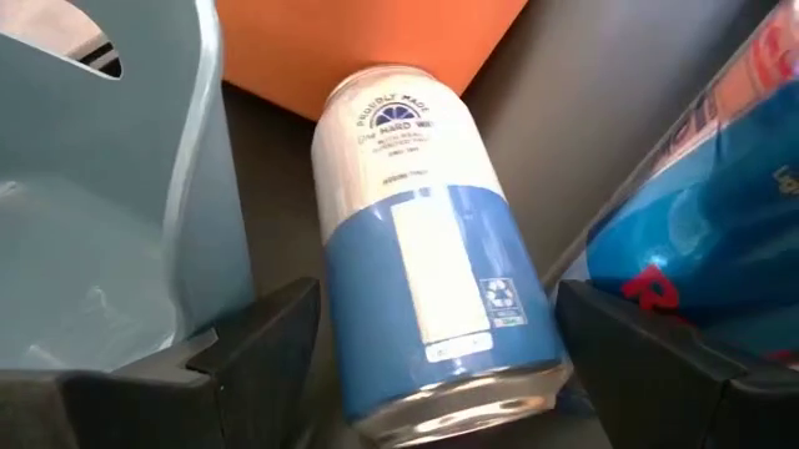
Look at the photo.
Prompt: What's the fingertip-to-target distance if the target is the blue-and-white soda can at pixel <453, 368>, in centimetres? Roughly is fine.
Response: 2

